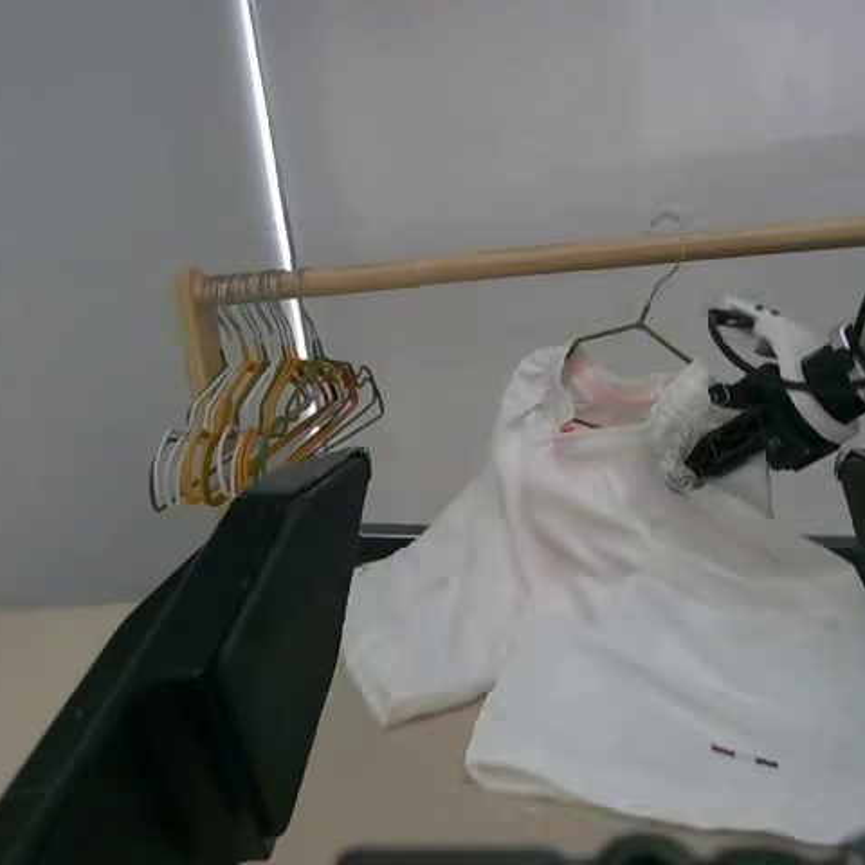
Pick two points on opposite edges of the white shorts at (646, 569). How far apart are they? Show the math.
Real span ≈ 28.1 cm
Edge pixels: (614, 809), (673, 377)
Span in pixels = sqrt((673 - 614)^2 + (809 - 377)^2) = 436 px
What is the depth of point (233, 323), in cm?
70.4
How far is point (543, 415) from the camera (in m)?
0.551
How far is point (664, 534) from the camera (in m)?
0.524
